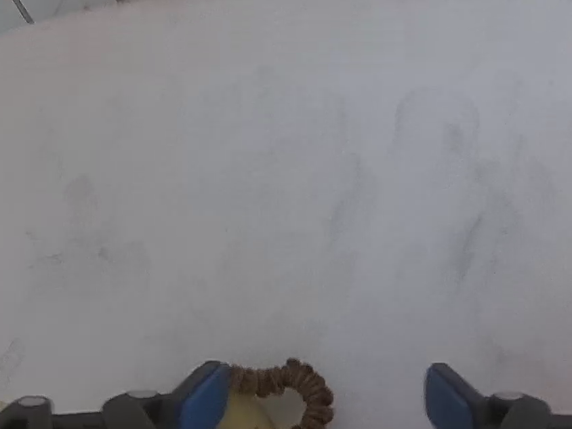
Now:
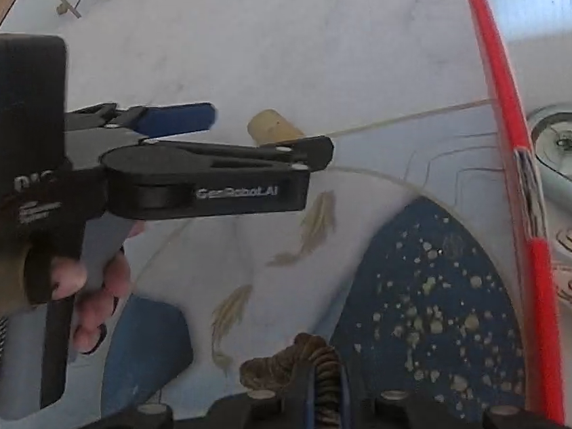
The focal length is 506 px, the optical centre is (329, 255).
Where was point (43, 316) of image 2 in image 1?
out of view
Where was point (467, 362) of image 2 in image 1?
out of view
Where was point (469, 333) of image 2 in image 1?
out of view
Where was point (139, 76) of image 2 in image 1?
[47, 194]
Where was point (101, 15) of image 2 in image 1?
[19, 45]
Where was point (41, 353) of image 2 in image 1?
out of view
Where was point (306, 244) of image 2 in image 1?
out of view
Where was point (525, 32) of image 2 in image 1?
out of view
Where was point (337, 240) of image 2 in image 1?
out of view
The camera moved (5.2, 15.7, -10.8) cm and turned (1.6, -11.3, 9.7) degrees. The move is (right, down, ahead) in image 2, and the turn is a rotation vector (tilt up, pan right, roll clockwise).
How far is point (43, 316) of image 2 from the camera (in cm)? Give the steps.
Same point in image 1: out of view, so can't triangulate
Depth ≈ 20.4 cm
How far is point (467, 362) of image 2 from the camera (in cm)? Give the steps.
Same point in image 1: out of view, so can't triangulate
Depth ≈ 22.0 cm
